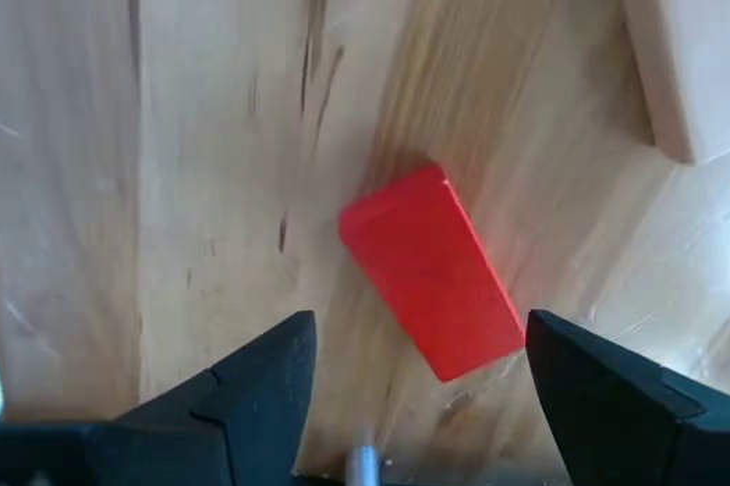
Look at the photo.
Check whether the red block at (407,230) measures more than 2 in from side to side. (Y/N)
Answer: N
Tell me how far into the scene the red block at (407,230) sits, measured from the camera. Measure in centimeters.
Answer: 11.5 cm
